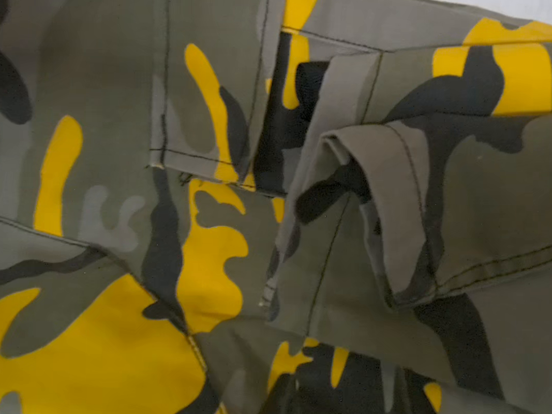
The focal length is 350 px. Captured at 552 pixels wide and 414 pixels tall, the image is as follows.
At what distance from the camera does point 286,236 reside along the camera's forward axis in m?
0.17

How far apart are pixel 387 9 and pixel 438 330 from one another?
0.468 ft

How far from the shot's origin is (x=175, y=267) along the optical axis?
7.39 inches

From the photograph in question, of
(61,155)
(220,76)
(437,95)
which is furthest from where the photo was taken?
(61,155)

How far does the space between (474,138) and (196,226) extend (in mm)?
138

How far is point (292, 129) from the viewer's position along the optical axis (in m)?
0.17

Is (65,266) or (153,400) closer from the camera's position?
(153,400)

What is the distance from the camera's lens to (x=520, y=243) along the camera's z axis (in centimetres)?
13.8

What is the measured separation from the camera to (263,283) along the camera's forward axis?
0.571ft

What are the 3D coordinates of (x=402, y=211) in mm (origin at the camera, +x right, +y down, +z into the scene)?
(52, 2, 135)

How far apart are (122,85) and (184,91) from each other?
3.0 cm

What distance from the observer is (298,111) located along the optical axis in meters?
0.17

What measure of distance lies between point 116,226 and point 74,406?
0.07 metres

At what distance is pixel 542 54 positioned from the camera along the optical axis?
0.13m

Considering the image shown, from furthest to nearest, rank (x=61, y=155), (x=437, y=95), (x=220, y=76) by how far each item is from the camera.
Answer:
(x=61, y=155), (x=220, y=76), (x=437, y=95)

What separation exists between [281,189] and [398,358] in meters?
0.09

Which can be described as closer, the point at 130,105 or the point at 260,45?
the point at 260,45

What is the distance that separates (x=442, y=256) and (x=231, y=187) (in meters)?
0.11

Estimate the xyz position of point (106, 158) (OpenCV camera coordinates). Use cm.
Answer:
(-8.0, -2.3, 18.9)

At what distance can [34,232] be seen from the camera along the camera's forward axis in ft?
0.67

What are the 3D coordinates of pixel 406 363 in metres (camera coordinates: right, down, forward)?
(0.059, 0.065, 0.150)

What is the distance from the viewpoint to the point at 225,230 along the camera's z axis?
0.18 metres

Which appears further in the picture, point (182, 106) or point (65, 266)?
point (65, 266)
